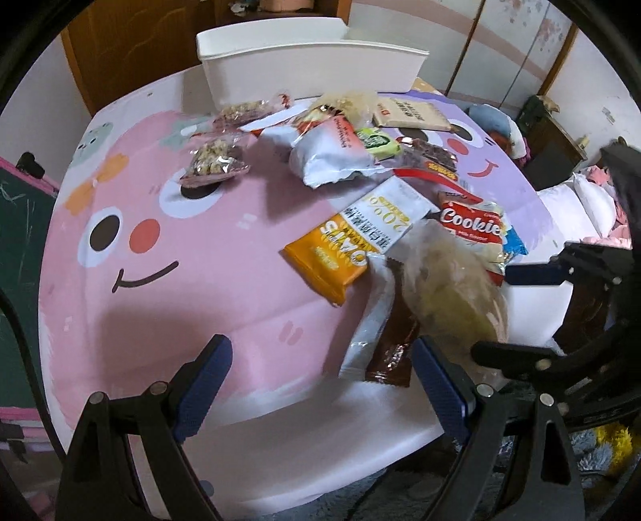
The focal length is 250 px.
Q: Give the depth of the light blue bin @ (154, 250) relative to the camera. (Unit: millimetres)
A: no light blue bin in view
Q: Give the pixel coordinates of a brown sachet.
A: (395, 345)
